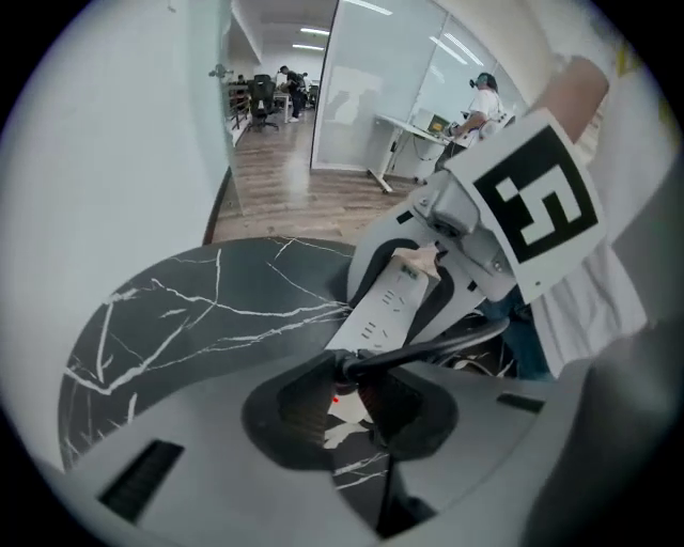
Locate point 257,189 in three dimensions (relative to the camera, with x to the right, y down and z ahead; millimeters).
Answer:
(-737, -734, 1229)

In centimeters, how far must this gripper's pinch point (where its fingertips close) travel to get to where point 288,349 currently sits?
6.3

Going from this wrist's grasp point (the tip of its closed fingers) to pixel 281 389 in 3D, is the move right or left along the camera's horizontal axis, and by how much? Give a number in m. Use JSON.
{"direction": "left", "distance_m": 0.033}

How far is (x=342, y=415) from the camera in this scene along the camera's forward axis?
9.8cm

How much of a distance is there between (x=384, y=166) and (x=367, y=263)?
193.4cm

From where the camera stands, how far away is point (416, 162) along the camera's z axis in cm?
162.1

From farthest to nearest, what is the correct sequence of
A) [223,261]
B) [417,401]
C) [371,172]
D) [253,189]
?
[371,172] → [253,189] → [223,261] → [417,401]

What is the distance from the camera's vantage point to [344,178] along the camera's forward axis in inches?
61.90

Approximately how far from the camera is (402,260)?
0.186m

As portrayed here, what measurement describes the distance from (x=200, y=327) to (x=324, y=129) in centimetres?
182.5

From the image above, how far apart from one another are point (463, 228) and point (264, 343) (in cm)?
16.9

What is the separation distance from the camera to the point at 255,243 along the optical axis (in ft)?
0.623

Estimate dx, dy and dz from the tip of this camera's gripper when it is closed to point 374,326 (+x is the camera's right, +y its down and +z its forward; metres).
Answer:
(0.021, -0.007, 0.025)

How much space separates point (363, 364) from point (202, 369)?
141mm

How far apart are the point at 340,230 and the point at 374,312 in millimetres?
1069

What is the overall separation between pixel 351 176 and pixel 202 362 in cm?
191.7

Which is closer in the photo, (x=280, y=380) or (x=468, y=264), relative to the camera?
(x=280, y=380)

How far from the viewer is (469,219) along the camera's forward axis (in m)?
0.063

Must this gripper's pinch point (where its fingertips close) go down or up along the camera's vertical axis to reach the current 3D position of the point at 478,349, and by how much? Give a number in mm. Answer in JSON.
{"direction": "down", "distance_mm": 51}

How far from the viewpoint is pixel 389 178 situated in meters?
1.766

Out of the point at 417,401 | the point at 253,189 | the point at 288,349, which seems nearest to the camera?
the point at 417,401

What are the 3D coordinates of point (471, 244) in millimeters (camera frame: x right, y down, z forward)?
(79, -18, 81)

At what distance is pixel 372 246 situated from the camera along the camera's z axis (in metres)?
0.127

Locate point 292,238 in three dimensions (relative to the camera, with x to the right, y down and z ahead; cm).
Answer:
(-6.5, -4.5, 20.6)

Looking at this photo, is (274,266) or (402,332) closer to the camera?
(402,332)

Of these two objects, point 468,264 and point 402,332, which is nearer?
point 468,264

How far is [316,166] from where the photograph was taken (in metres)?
1.545
